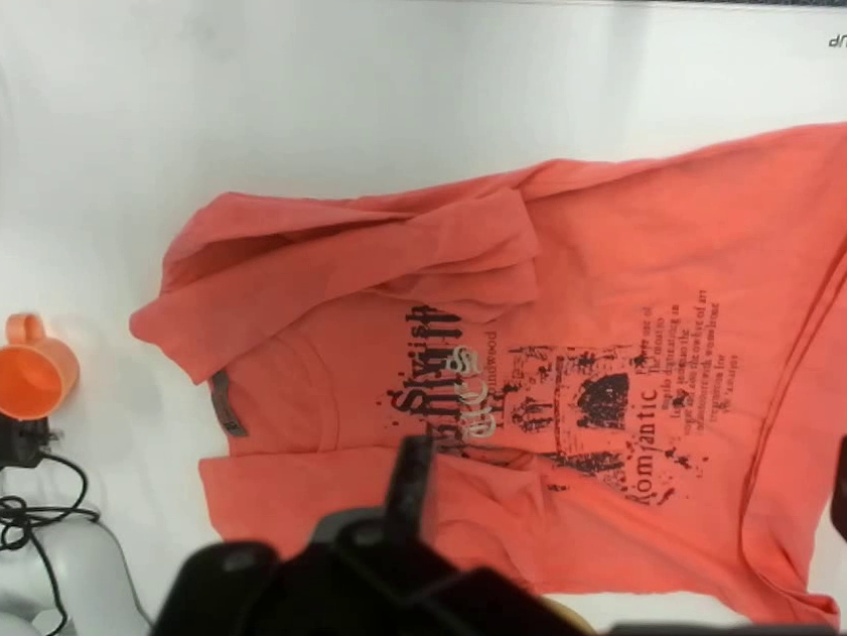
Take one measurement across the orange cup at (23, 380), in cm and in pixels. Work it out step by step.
Actual span ≈ 6.4 cm
Opposite edges: (5, 415), (48, 337)
Apparent span = √((48 − 5)² + (415 − 337)²) = 89 px
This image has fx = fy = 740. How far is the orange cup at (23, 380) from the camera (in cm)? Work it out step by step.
Distance = focal length × actual span ÷ apparent span = 740 × 6.4 ÷ 89 = 53.2 cm
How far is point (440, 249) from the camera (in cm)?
46.4
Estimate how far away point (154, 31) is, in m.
0.46
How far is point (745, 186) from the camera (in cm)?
45.7
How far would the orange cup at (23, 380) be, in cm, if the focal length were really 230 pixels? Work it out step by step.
Distance = focal length × actual span ÷ apparent span = 230 × 6.4 ÷ 89 = 16.5 cm
